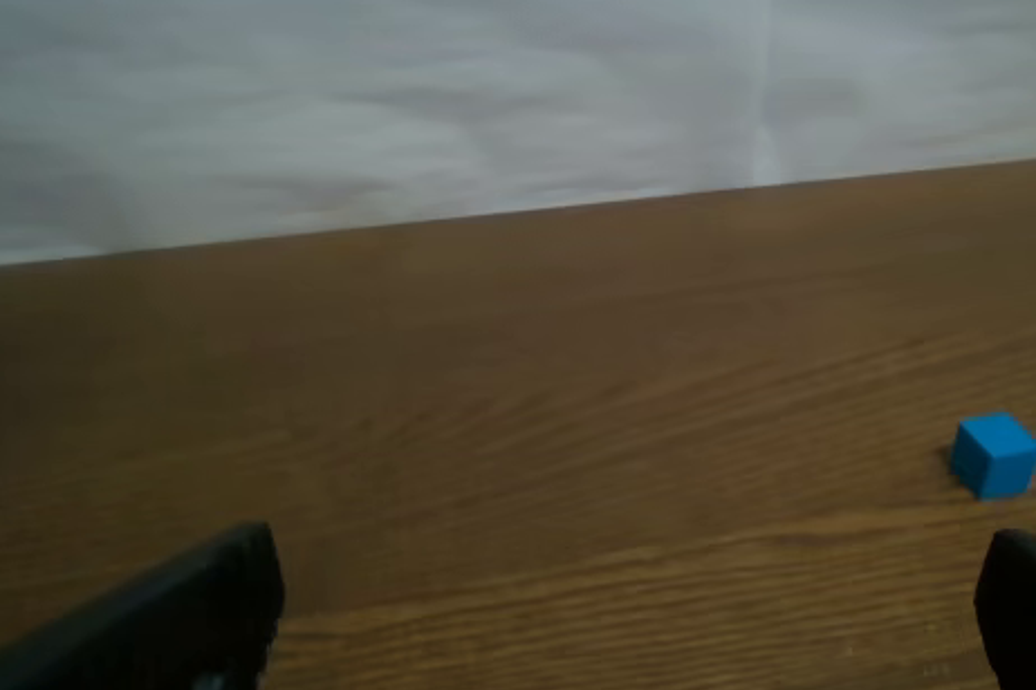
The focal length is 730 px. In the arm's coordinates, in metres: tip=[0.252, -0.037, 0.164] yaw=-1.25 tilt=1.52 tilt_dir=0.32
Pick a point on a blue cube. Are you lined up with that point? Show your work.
Blue cube: at (996, 453)
Going straight down, the gripper lands: below the image
Error right in the image ≈ 0.153 m
Error up in the image ≈ 0.193 m
Image right, in the arm's axes = (cos(yaw), sin(yaw)) = (cos(-1.25), sin(-1.25)) = (0.315, -0.949)
Image up, in the arm's axes = (-sin(yaw), cos(yaw)) = (0.949, 0.315)
Move = error right × image right + error up × image up = 0.153 × (0.315, -0.949) + 0.193 × (0.949, 0.315) = (0.231, -0.084) m
Target = tip + move = (0.252, -0.037) + (0.231, -0.084) = (0.483, -0.121) m
Distance to move = √(0.231² + (-0.084)²) = 0.246 m
Lined up (within 0.02 m)? 0.246 ≥ 0.02, so no
